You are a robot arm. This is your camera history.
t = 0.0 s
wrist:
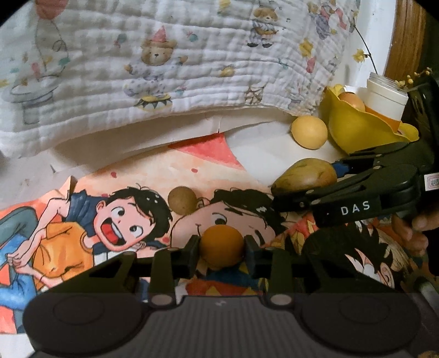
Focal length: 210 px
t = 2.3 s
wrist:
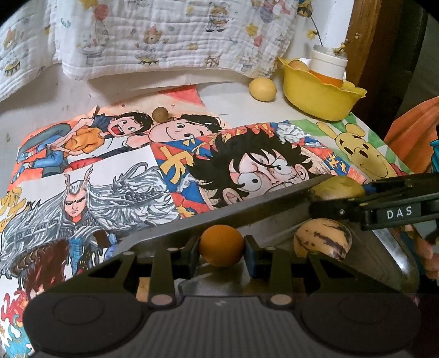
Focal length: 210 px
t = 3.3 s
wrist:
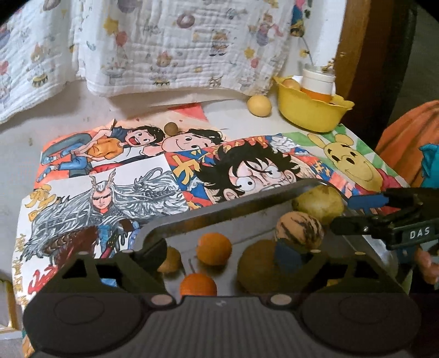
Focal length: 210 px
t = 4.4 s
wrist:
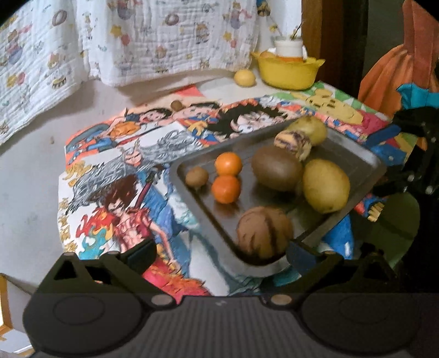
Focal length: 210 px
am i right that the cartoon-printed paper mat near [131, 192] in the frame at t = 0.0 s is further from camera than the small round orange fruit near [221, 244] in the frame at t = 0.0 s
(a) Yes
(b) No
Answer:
a
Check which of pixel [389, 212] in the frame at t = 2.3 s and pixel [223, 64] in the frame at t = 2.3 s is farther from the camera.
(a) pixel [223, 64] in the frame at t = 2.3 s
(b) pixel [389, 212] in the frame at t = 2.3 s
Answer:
a
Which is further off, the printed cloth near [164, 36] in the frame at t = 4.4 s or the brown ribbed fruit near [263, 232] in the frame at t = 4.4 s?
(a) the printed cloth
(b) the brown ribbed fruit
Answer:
a
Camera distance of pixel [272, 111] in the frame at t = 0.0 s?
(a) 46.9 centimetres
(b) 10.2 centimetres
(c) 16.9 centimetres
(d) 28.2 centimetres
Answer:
d
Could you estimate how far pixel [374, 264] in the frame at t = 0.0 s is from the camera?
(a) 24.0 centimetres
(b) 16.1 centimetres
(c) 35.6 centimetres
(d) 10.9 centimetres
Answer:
b
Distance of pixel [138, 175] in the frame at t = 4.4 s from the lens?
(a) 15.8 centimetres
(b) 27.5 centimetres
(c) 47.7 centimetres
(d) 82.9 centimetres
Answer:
b
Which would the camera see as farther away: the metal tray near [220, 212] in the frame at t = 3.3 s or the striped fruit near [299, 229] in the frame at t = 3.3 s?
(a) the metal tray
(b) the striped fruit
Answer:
a
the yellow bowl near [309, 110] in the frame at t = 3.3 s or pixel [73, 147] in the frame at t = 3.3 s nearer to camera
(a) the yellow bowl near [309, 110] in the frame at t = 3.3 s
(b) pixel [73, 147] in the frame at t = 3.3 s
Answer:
b
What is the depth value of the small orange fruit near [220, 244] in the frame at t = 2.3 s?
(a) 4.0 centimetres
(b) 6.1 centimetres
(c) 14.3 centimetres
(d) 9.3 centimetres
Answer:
c
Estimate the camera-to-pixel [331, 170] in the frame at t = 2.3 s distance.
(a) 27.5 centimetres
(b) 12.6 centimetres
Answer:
a
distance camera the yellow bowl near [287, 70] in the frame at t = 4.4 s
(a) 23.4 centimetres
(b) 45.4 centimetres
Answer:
b
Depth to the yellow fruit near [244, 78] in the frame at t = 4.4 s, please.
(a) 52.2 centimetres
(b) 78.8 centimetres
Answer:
a
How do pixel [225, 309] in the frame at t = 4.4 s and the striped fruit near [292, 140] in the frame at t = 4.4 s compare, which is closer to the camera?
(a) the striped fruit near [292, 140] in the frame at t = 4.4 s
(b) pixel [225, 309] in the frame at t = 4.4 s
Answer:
b
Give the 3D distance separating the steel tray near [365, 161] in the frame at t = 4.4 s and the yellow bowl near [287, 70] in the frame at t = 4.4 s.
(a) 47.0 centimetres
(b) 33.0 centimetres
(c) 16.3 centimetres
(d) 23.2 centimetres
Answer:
b
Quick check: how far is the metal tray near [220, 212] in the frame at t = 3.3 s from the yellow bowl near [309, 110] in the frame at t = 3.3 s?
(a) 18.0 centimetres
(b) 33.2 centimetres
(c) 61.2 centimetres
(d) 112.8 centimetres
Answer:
b
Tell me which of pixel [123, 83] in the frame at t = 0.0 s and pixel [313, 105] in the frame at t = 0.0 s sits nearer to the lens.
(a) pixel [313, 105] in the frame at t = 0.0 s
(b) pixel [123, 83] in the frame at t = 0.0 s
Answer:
b
